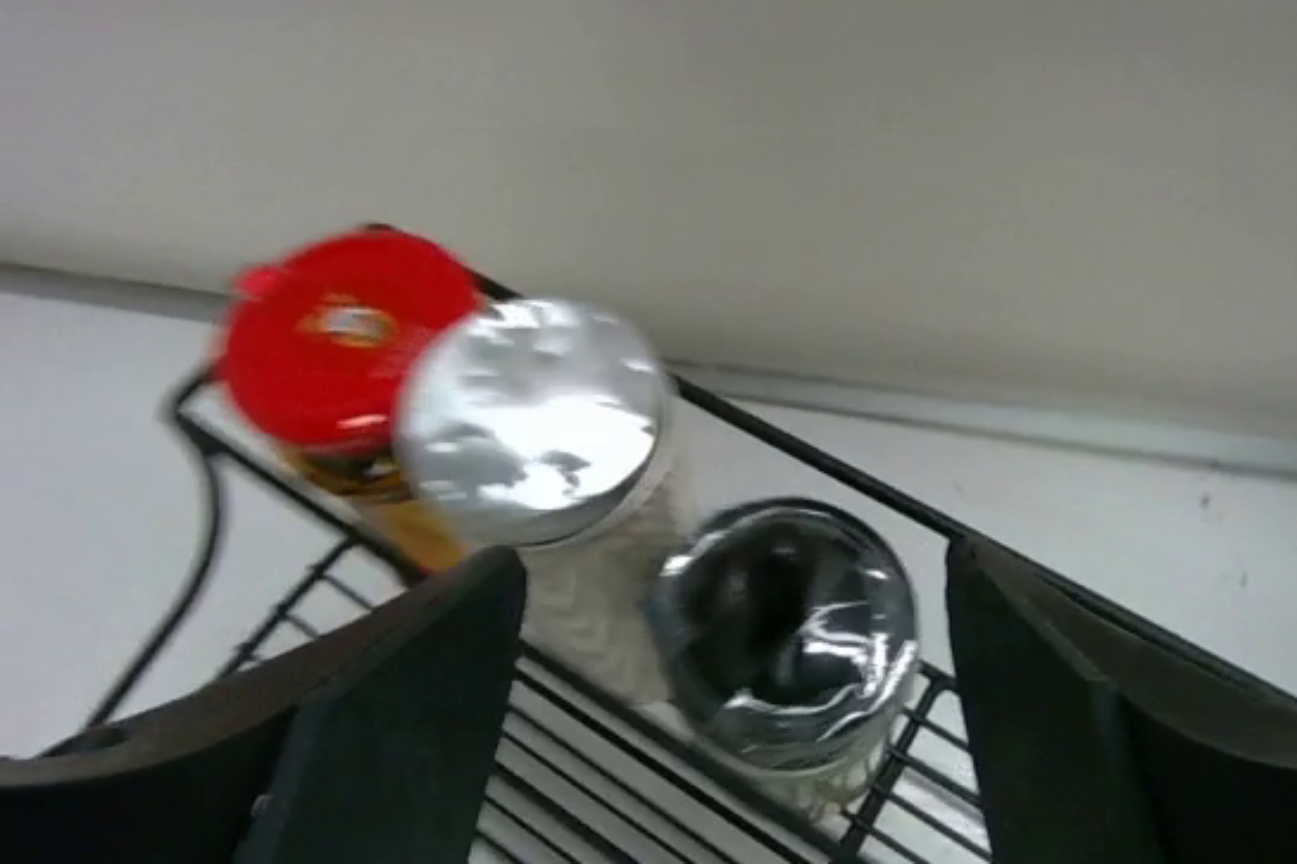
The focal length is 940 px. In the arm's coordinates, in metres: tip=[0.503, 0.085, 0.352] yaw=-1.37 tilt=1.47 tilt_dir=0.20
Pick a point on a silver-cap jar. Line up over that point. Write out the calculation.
Silver-cap jar: at (536, 422)
Where the gripper would land: (753, 706)
Error right in the image: about -0.044 m
Error up in the image: about 0.047 m
Image right, in the arm's axes = (cos(yaw), sin(yaw)) = (cos(-1.37), sin(-1.37)) = (0.199, -0.980)
Image up, in the arm's axes = (-sin(yaw), cos(yaw)) = (0.980, 0.199)
Move = error right * image right + error up * image up = -0.044 * (0.199, -0.980) + 0.047 * (0.980, 0.199) = (0.037, 0.052) m
New position = tip + move = (0.503, 0.085) + (0.037, 0.052) = (0.540, 0.137) m
Distance to move = sqrt(0.037^2 + 0.052^2) = 0.064 m
Lined up to begin with (within 0.02 m)? 0.064 >= 0.02, so no
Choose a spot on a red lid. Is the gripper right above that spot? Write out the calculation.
Red lid: at (329, 324)
Where the gripper would land: (753, 706)
Error right in the image: about -0.101 m
Error up in the image: about 0.084 m
Image right, in the arm's axes = (cos(yaw), sin(yaw)) = (cos(-1.37), sin(-1.37)) = (0.199, -0.980)
Image up, in the arm's axes = (-sin(yaw), cos(yaw)) = (0.980, 0.199)
Move = error right * image right + error up * image up = -0.101 * (0.199, -0.980) + 0.084 * (0.980, 0.199) = (0.062, 0.116) m
New position = tip + move = (0.503, 0.085) + (0.062, 0.116) = (0.565, 0.201) m
Distance to move = sqrt(0.062^2 + 0.116^2) = 0.132 m
Lined up (within 0.02 m)? 0.132 >= 0.02, so no
